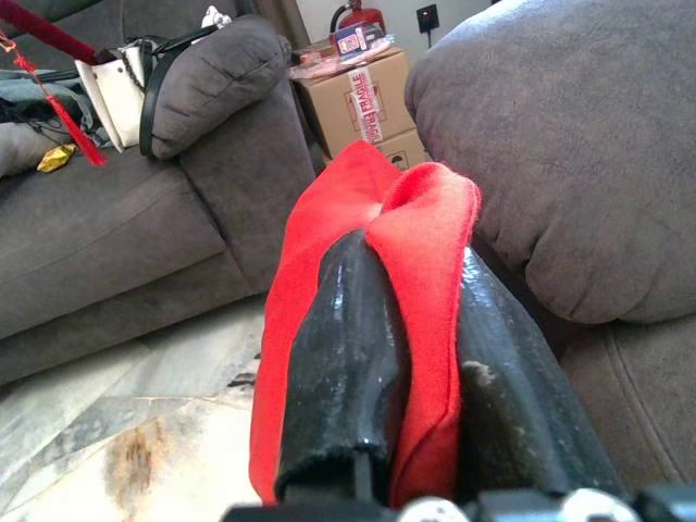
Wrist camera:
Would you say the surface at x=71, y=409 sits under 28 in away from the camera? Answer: nope
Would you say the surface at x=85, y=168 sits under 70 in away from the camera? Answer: yep
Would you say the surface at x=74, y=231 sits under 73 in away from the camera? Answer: yep
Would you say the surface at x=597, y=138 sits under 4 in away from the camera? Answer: nope
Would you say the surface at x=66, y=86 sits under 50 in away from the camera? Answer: yep
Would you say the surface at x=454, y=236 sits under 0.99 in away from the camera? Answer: nope
